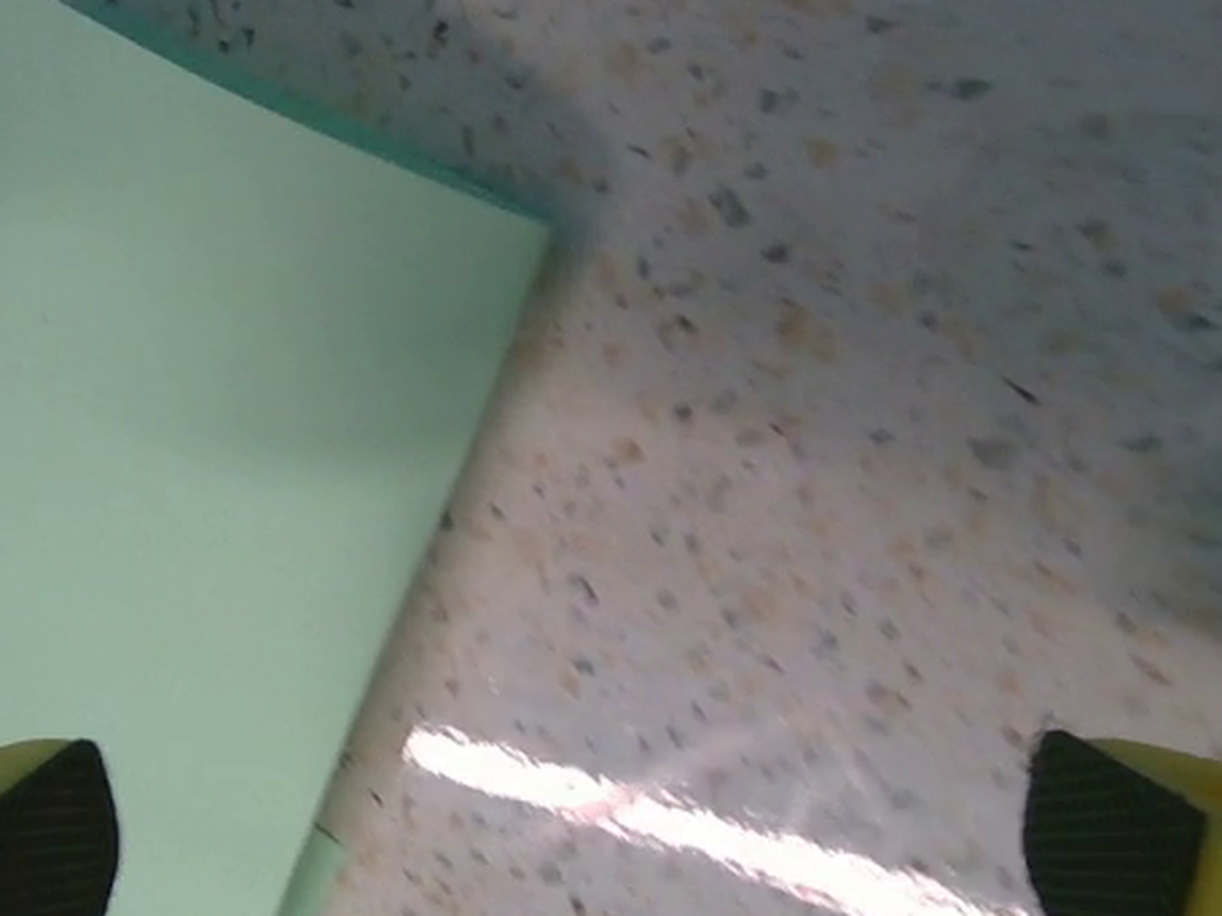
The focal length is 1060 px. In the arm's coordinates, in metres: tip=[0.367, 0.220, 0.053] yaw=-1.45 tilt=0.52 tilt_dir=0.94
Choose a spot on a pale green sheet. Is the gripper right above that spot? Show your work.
Pale green sheet: pixel (186, 339)
Spot straight below the gripper: (704, 642)
Offset right in the image: about -0.070 m
Offset up in the image: about 0.038 m
Image right, in the arm's axes = (cos(yaw), sin(yaw)) = (cos(-1.45), sin(-1.45)) = (0.121, -0.993)
Image up, in the arm's axes = (-sin(yaw), cos(yaw)) = (0.993, 0.121)
Move = offset right * image right + offset up * image up = -0.070 * (0.121, -0.993) + 0.038 * (0.993, 0.121) = (0.029, 0.074) m
Target = tip + move = (0.367, 0.220) + (0.029, 0.074) = (0.396, 0.294) m
Distance to move = sqrt(0.029^2 + 0.074^2) = 0.079 m
Lined up (within 0.02 m)? 0.079 >= 0.02, so no
